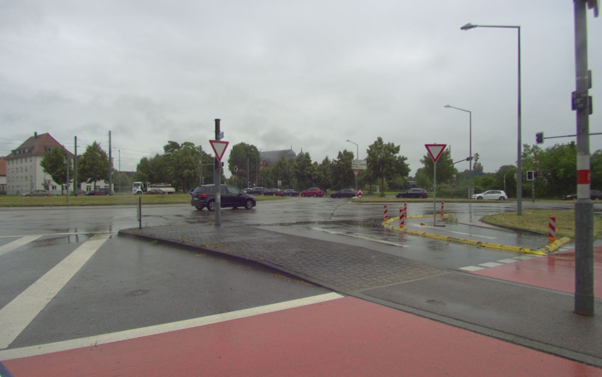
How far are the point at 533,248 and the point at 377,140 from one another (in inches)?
2239

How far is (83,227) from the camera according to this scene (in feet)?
44.3

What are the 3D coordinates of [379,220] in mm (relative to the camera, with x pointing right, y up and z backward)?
(3378, -1349, -15851)

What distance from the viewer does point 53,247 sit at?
355 inches

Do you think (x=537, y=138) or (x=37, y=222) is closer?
(x=37, y=222)

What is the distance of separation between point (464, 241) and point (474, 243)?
0.35 m

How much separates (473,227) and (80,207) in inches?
935

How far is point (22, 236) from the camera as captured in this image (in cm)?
1114

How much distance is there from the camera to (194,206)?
20.4 meters

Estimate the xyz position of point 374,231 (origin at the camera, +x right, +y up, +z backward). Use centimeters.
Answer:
(315, -181, -1572)

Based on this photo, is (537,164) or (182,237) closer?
(182,237)

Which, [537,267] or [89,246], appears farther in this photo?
[537,267]

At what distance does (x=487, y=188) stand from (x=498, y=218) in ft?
163

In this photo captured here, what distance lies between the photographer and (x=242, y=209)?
22575 millimetres

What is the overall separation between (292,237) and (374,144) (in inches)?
2251

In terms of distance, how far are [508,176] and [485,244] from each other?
56.4 metres

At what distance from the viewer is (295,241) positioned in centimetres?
870

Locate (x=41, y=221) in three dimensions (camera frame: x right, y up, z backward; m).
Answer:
(-11.99, -1.47, -15.96)

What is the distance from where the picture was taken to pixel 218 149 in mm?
12415

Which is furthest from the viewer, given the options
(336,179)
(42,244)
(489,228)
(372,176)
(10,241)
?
(336,179)

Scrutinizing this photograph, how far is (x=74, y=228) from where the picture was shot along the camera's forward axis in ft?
42.8

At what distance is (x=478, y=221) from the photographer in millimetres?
16631

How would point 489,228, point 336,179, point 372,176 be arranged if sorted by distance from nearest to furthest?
point 489,228
point 372,176
point 336,179
